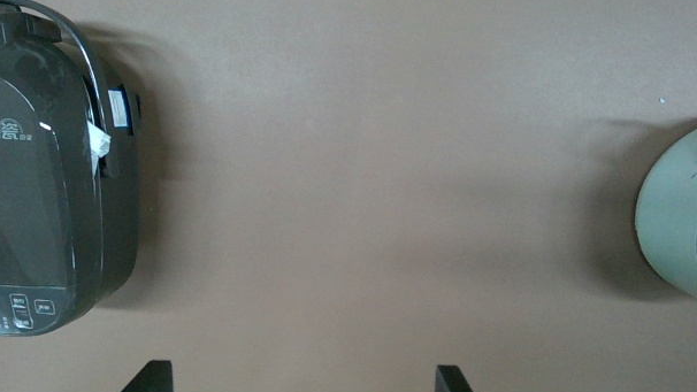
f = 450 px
Ignoring left-right and up-down, how far ahead of the fingers along the tool axis is the big black cooker @ (30, 170)?
Answer: I'd say 11.6in.
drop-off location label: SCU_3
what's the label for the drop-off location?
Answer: the drop-off location label is SCU_3.
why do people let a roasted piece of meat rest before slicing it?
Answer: resting helps the meat hold on to its juices when it's cut.
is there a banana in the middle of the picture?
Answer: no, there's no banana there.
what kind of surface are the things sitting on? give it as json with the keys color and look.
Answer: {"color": "beige", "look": "plain and smooth"}
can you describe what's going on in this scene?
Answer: a dark appliance with a handle and a few buttons sits at the left edge, and a rounded pale green-blue object pokes in from the right. the space between them is an empty beige surface. two dark gripper tips show at the bottom.
left or right for the big black cooker @ (30, 170)
Answer: Left!
